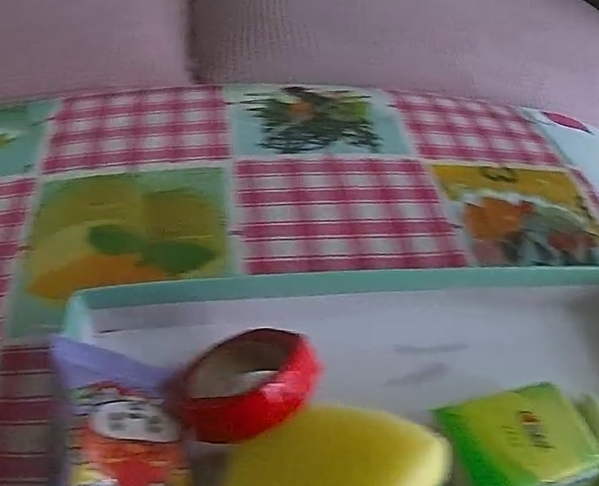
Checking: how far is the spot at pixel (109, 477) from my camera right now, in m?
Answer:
approx. 0.153 m
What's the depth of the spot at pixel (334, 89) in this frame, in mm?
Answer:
approx. 395 mm
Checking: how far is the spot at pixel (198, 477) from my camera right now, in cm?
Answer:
approx. 16.9 cm
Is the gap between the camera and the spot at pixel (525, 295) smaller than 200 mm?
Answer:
no
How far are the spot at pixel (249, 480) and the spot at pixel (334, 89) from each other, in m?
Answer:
approx. 0.315 m
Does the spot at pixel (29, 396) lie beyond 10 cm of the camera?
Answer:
yes
